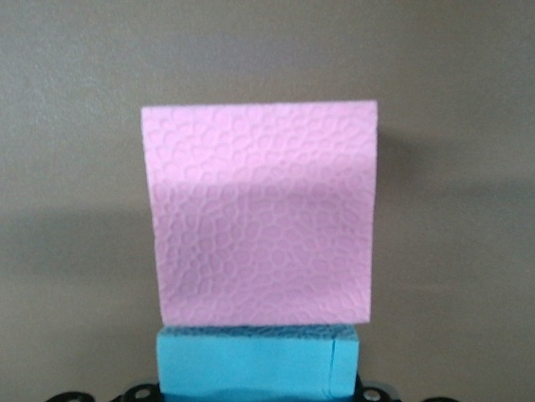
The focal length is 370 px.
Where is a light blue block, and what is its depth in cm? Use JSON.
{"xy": [254, 359], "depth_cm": 10.4}
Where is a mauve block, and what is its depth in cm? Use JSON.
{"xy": [261, 215], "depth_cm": 9.4}
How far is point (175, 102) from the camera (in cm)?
14.7
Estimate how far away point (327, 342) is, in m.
0.103
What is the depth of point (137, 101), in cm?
14.7
